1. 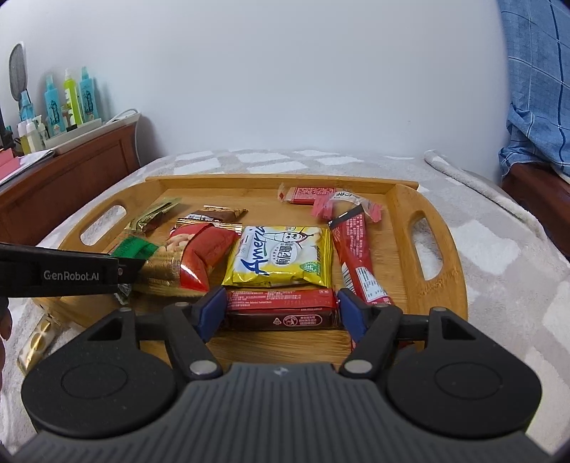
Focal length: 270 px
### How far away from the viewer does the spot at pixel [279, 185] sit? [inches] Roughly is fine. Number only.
13

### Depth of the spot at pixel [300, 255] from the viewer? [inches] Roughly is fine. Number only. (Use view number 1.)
8

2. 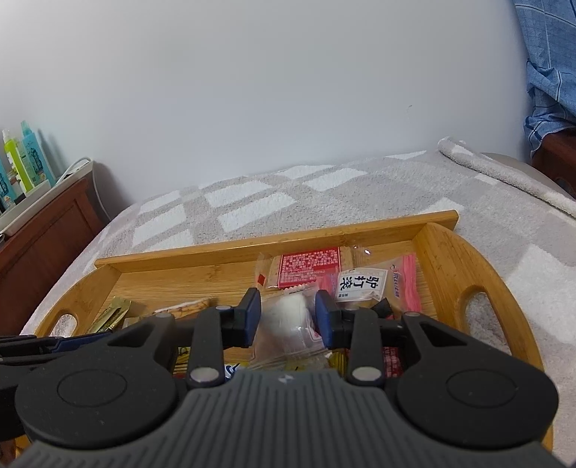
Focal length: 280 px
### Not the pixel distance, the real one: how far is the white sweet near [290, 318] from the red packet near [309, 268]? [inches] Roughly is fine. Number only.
3

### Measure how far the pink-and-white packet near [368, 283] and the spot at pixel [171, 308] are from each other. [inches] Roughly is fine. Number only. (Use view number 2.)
6

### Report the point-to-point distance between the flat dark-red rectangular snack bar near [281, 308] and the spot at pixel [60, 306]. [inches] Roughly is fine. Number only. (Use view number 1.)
8

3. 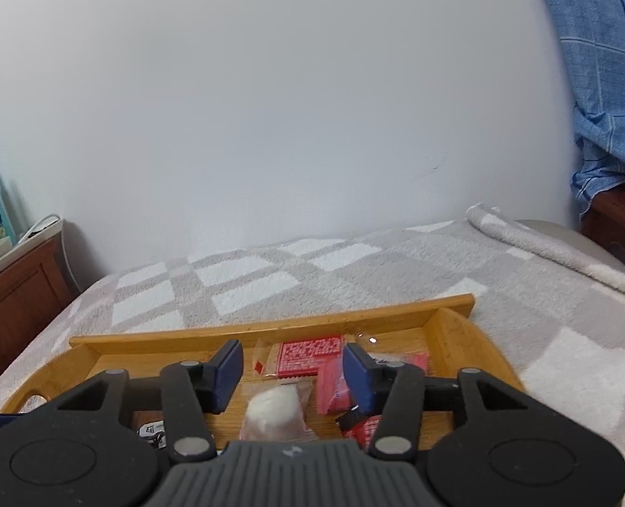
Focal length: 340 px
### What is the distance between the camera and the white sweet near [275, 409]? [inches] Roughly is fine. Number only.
7

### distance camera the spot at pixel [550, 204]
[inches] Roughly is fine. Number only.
19

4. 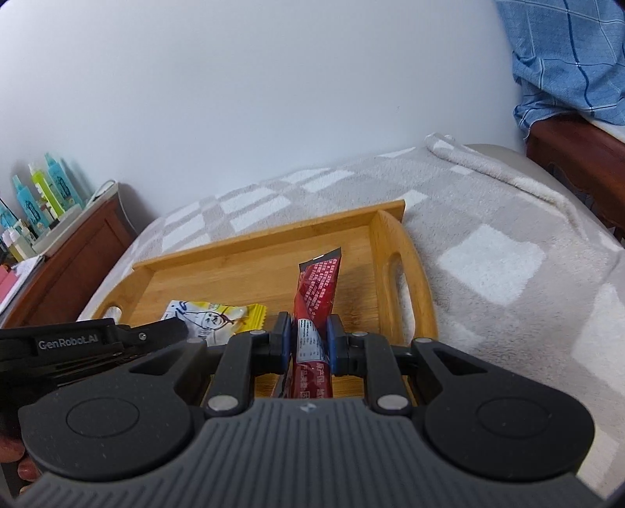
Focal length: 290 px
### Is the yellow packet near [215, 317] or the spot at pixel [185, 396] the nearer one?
spot at pixel [185, 396]

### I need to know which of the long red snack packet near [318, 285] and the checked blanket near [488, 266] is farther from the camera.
checked blanket

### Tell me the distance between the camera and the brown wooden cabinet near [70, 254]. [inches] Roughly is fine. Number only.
18

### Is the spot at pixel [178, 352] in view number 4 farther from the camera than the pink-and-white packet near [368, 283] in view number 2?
No.

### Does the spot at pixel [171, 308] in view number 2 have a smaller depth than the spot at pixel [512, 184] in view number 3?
Yes.

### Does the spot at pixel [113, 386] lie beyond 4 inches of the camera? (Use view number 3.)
No.

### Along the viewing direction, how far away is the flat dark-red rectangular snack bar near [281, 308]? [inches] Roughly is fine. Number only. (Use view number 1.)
6

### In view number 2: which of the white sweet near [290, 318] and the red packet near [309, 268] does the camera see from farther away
red packet

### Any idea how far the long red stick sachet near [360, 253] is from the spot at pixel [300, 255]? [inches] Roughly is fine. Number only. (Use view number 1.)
2

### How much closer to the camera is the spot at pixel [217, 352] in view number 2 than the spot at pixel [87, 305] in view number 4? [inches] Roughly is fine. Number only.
15

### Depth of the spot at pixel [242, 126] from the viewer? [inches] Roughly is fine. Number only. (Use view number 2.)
19

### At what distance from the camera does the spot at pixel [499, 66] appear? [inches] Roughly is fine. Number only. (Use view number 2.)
13

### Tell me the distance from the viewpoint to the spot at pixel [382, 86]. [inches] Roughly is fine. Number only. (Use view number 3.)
18

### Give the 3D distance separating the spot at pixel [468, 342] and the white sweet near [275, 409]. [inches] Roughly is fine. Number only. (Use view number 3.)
5

